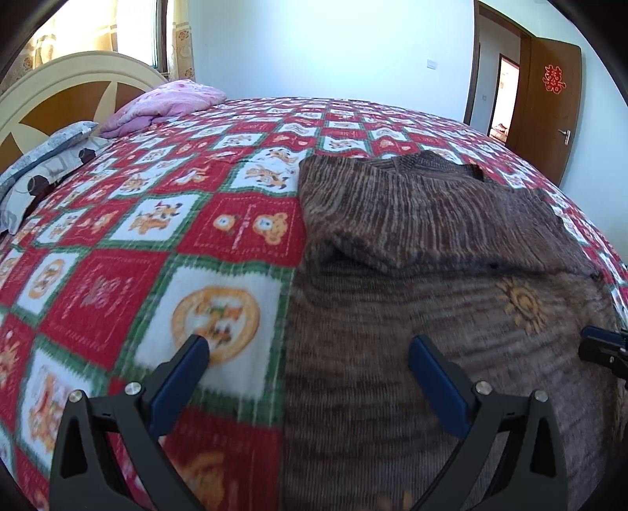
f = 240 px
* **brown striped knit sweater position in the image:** (412, 235)
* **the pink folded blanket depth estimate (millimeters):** 692
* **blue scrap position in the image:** not in the image
